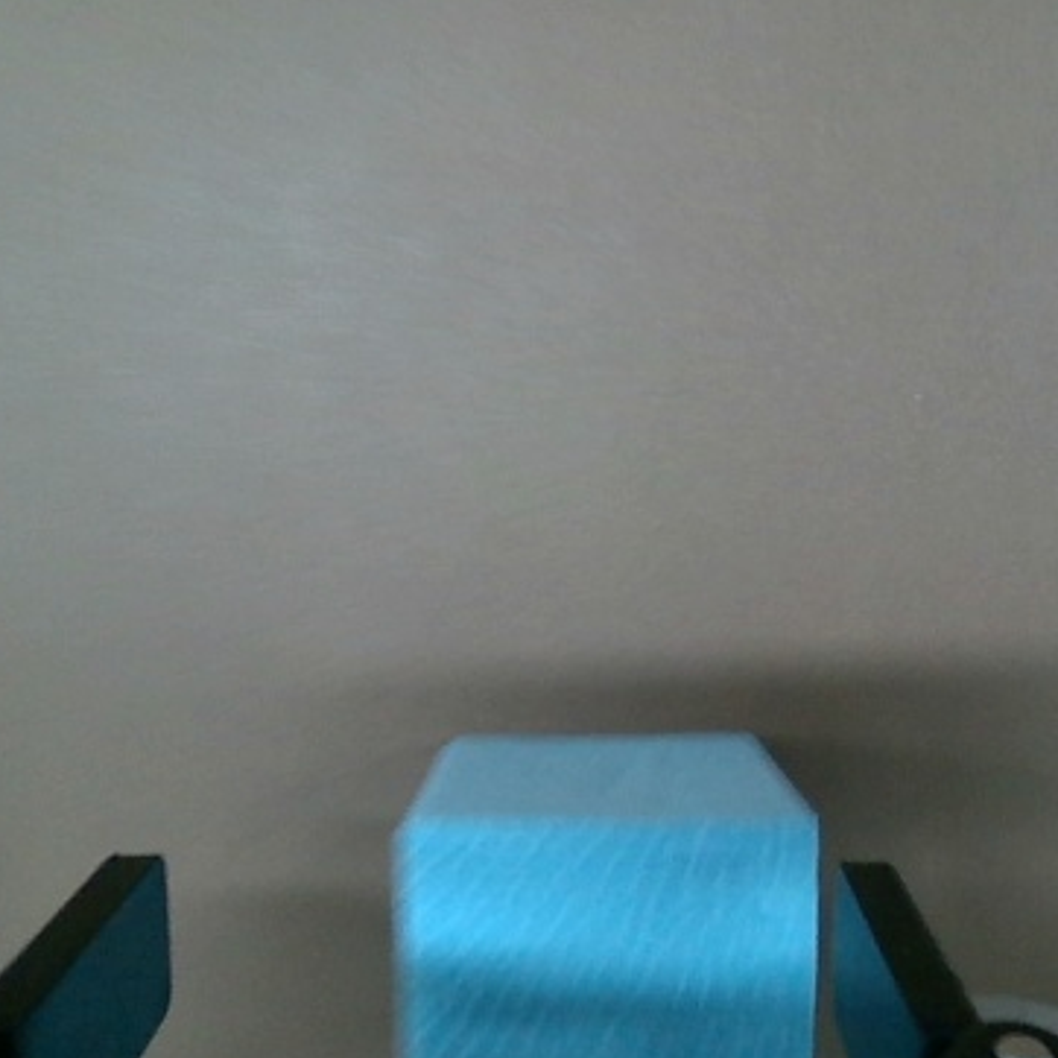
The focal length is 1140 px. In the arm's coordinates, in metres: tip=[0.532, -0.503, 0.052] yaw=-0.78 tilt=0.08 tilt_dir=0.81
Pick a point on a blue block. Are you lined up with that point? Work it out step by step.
Blue block: at (609, 939)
Where the gripper would land: (505, 882)
Error right in the image ~ 0.015 m
Error up in the image ~ 0.002 m
Image right, in the arm's axes = (cos(yaw), sin(yaw)) = (cos(-0.78), sin(-0.78)) = (0.711, -0.703)
Image up, in the arm's axes = (-sin(yaw), cos(yaw)) = (0.703, 0.711)
Move = error right * image right + error up * image up = 0.015 * (0.711, -0.703) + 0.002 * (0.703, 0.711) = (0.012, -0.009) m
New position = tip + move = (0.532, -0.503) + (0.012, -0.009) = (0.544, -0.512) m
Length of the move = sqrt(0.012**2 + (-0.009)**2) = 0.015 m
Lined up (within 0.02 m)? 0.015 < 0.02, so yes
